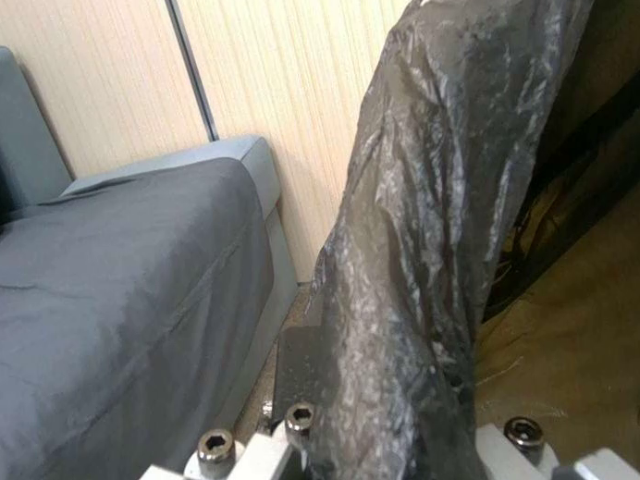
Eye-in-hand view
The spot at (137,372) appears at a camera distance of 50.0 centimeters.
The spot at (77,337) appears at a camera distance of 47.7 centimeters.
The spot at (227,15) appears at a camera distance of 76.7 centimeters.
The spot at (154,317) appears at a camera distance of 53.7 centimeters.
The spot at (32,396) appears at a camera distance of 41.9 centimeters.
